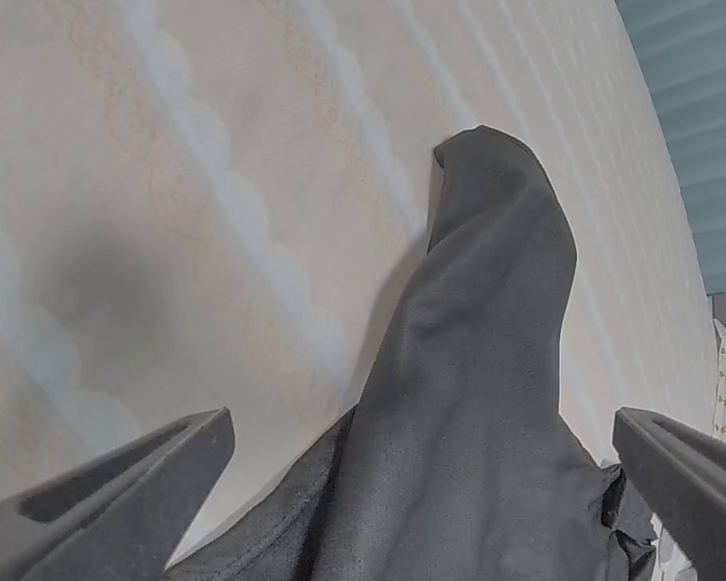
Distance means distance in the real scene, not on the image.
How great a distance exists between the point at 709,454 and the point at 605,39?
0.79m

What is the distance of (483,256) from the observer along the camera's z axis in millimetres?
172

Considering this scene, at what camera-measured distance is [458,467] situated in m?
0.19

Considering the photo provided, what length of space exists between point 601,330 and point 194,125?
370 millimetres

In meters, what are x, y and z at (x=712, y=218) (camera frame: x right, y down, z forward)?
(1.270, -0.216, 1.177)

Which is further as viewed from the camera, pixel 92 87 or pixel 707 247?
pixel 707 247

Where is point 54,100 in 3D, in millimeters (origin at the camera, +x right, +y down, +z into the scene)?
(-93, -51, 100)

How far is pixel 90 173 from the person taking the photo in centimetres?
10.9

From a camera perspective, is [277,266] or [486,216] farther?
[486,216]

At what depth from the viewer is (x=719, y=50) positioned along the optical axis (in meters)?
0.83

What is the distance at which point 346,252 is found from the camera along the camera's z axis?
17.0cm

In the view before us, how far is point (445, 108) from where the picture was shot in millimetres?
221

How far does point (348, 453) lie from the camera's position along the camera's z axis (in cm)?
15.3

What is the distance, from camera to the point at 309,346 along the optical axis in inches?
6.15

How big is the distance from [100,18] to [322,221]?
0.11 m

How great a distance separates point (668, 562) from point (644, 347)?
1.277 feet

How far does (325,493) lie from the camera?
14.8cm

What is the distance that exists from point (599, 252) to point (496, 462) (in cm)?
26.4

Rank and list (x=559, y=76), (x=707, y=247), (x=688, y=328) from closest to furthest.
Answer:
(x=559, y=76) → (x=688, y=328) → (x=707, y=247)

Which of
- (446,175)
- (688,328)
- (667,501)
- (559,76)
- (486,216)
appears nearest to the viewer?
(667,501)

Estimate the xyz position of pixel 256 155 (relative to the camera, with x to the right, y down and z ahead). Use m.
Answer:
(-0.040, -0.048, 0.145)

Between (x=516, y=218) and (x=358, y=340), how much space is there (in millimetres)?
88

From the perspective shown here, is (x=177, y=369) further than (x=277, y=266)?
No
